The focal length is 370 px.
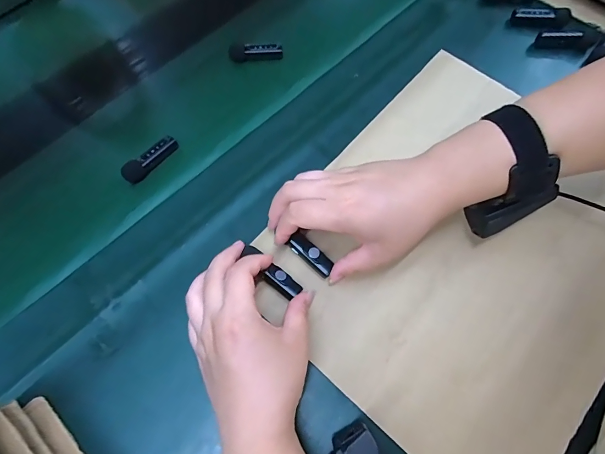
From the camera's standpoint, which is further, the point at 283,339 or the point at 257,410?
the point at 283,339

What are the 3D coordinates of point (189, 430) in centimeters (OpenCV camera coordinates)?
(-9.0, 16.2, 29.3)

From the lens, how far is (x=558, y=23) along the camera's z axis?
43.5 centimetres

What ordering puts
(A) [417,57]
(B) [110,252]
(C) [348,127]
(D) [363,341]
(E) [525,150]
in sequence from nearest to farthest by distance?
(E) [525,150] < (D) [363,341] < (B) [110,252] < (C) [348,127] < (A) [417,57]

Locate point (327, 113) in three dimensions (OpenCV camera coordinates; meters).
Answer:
(0.027, -0.125, 0.405)

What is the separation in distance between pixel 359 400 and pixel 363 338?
4.9 centimetres

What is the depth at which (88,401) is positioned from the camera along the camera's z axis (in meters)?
0.299

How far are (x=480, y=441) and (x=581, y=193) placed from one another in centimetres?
25.6

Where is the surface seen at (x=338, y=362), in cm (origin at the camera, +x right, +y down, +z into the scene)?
(3.0, 11.3, 30.7)

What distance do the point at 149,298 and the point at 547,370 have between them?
343mm

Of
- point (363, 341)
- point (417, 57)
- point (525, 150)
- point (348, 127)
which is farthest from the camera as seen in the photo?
point (417, 57)

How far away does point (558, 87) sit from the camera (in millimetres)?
263

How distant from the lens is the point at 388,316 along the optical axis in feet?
1.059

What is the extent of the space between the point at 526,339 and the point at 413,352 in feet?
0.318

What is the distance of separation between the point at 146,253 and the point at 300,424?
7.98 inches

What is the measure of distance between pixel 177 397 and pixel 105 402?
59 mm

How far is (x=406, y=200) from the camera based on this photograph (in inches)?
10.77

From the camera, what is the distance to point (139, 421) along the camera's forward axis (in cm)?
29.4

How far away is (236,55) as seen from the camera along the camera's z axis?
43.9cm

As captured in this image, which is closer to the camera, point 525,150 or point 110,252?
point 525,150

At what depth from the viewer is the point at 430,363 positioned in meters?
0.304

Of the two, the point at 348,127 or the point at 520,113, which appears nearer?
the point at 520,113

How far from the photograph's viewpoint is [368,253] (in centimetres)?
29.3
